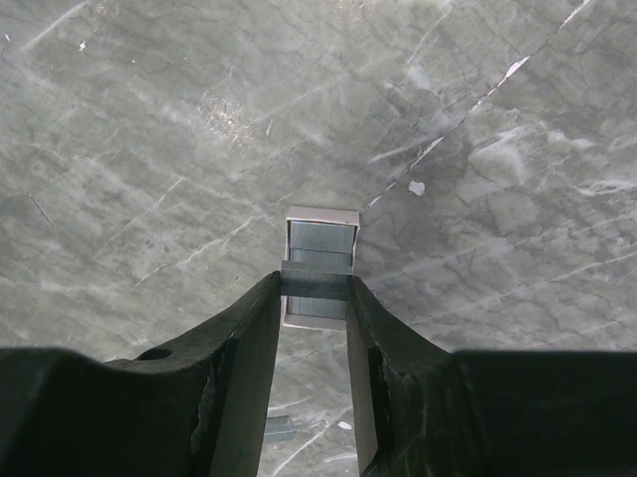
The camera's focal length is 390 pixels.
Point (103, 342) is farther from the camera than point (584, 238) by 0.040 metres.
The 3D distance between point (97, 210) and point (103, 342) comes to 0.077 metres.
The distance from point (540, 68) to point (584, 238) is 0.075 metres.
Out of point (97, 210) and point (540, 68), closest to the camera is point (540, 68).
